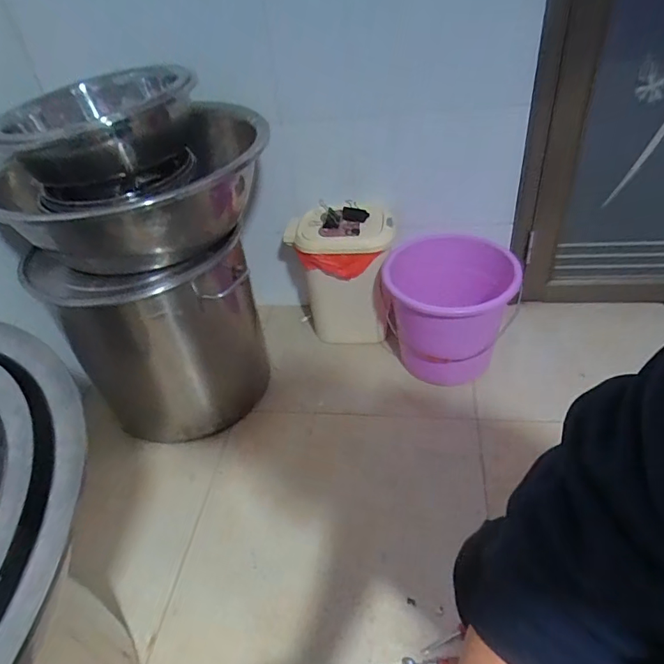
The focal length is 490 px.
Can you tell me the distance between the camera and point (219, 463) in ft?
3.739

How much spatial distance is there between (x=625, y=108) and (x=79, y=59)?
4.412ft

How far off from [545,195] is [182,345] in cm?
92.6

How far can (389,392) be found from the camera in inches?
52.13

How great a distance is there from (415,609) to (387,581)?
7.0 cm

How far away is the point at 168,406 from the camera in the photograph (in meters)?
1.152

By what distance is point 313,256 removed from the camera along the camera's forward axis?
125.3 centimetres

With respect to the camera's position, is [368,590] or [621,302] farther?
[621,302]

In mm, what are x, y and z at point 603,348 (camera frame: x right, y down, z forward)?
(726, 44, 1317)

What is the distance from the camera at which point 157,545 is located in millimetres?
1068

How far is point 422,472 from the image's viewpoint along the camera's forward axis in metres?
1.093

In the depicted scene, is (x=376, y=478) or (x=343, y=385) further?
(x=343, y=385)

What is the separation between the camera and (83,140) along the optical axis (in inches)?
34.67

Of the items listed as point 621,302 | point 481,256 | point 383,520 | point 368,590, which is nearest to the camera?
point 368,590

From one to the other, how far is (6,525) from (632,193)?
1315mm

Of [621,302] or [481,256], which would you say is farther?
[621,302]

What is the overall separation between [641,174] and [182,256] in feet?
3.354

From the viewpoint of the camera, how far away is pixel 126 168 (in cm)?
91.0

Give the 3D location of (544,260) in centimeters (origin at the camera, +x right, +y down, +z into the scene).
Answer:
(59.1, -19.9, 136.4)

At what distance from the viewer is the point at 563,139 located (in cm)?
109.3

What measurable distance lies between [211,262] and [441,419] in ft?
2.195

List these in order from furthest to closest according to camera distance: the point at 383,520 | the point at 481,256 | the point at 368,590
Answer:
the point at 481,256, the point at 383,520, the point at 368,590

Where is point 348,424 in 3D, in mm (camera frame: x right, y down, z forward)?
(41, 228, 1207)
